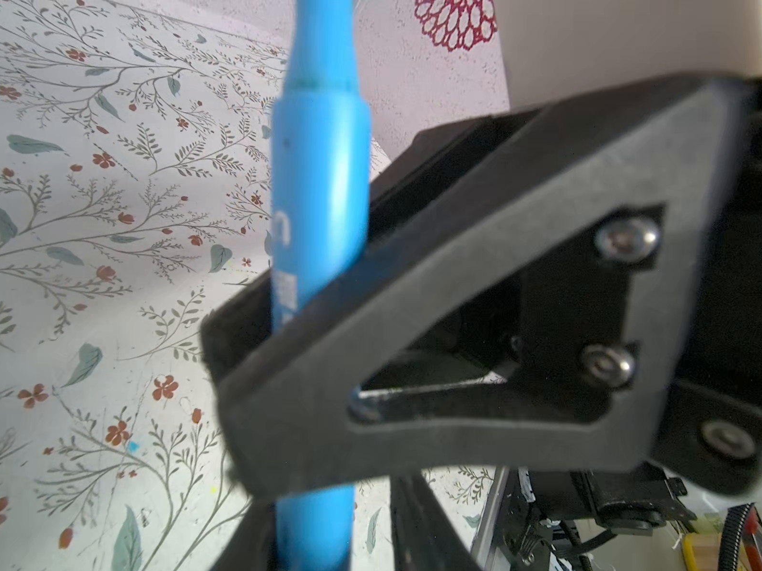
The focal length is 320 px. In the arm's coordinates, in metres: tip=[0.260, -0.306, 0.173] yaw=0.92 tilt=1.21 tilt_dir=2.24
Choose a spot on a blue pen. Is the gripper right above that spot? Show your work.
Blue pen: pixel (319, 174)
Spot straight below the gripper: (195, 519)
Offset right in the picture ≈ -0.047 m (measured in the arm's xy plane; from this camera angle, the point appears right of the landing spot)
Offset up in the picture ≈ 0.020 m
Picture right, in the arm's axes = (cos(yaw), sin(yaw)) = (cos(0.92), sin(0.92)) = (0.606, 0.796)
Picture up, in the arm's axes = (-sin(yaw), cos(yaw)) = (-0.796, 0.606)
Move = offset right × picture right + offset up × picture up = -0.047 × (0.606, 0.796) + 0.020 × (-0.796, 0.606) = (-0.044, -0.025) m
Target = tip + move = (0.260, -0.306) + (-0.044, -0.025) = (0.216, -0.331) m
Length of the move = √((-0.044)² + (-0.025)²) = 0.051 m
Lined up (within 0.02 m)? 0.051 ≥ 0.02, so no
